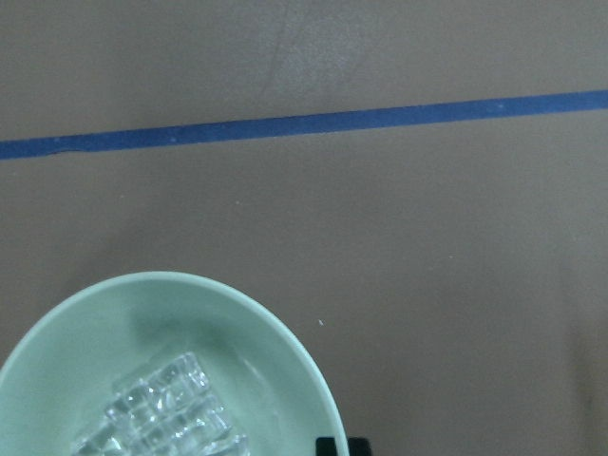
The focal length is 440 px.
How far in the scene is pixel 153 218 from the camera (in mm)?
221

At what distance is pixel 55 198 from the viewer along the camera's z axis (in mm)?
222

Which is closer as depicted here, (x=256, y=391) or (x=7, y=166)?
(x=256, y=391)

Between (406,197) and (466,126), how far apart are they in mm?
49

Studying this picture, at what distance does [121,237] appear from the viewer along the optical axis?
220 mm

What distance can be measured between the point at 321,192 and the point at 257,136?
0.044 meters

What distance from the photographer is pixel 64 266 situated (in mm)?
219

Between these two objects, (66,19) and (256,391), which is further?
(66,19)

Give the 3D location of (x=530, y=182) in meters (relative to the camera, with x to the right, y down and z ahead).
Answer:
(0.115, -0.022, 0.224)

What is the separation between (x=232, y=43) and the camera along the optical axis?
230mm

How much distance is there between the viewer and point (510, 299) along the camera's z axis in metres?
0.218

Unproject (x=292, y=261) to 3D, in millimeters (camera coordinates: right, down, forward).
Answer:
(-7, 18, 219)

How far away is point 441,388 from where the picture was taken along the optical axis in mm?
214

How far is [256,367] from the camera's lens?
0.204 m

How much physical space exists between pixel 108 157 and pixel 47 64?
60mm

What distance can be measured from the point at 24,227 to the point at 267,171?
0.411 ft

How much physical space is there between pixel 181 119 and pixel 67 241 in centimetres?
8.4

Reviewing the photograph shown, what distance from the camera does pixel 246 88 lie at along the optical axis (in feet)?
0.747

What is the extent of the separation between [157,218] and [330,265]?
9.0cm

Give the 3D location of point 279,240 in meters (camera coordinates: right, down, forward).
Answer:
(-0.013, 0.007, 0.220)

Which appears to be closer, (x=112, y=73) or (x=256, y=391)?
(x=256, y=391)
